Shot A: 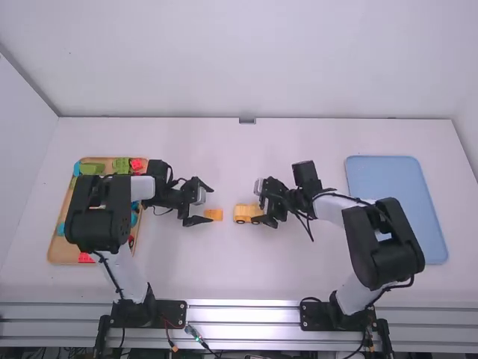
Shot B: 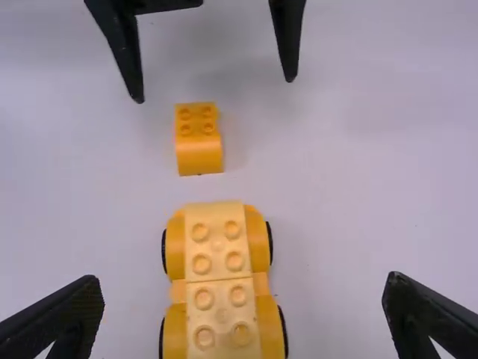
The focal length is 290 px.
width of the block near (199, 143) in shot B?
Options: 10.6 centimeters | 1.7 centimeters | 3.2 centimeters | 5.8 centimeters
3.2 centimeters
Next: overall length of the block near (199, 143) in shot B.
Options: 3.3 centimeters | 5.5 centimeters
5.5 centimeters
